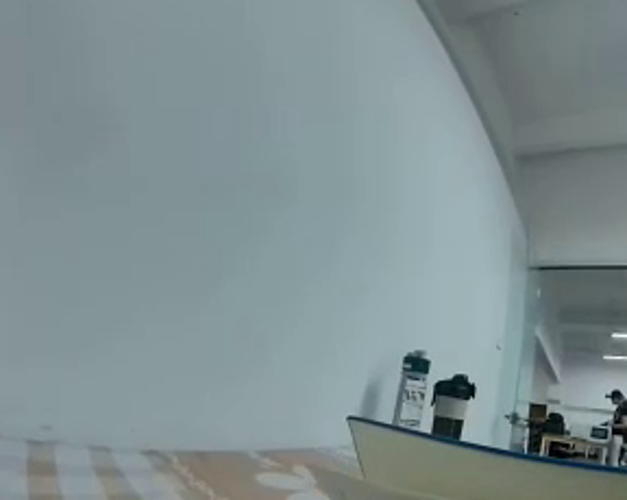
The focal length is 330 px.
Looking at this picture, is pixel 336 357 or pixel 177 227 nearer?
pixel 177 227

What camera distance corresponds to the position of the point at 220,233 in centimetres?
54.0

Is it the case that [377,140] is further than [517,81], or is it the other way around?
[517,81]

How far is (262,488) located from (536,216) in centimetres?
319.5

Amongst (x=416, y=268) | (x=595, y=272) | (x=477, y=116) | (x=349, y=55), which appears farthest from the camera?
(x=595, y=272)

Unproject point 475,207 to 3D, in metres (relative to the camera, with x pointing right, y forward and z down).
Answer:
(0.763, 1.498, -0.235)

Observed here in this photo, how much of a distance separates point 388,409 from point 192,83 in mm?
860

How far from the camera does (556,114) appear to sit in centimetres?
250.5

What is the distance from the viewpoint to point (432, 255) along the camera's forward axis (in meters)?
1.090

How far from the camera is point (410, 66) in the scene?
1124 mm

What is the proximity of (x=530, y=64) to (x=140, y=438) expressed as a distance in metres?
3.122

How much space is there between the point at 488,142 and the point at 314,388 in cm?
181.8

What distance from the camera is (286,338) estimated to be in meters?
0.600

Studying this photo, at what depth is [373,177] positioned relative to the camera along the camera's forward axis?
875mm

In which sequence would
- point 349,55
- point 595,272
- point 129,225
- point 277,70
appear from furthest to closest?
point 595,272
point 349,55
point 277,70
point 129,225

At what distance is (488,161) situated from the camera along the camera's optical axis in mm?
1762

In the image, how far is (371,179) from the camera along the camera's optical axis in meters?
0.865

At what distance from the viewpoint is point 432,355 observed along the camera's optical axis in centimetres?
102.8

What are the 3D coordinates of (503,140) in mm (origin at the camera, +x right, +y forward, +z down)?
(1580, 2616, -1036)

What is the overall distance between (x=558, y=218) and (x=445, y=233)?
2152 mm

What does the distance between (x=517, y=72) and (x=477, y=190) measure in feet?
5.174

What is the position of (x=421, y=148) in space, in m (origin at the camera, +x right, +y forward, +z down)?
(0.354, 1.111, -0.358)

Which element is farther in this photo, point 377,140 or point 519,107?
point 519,107
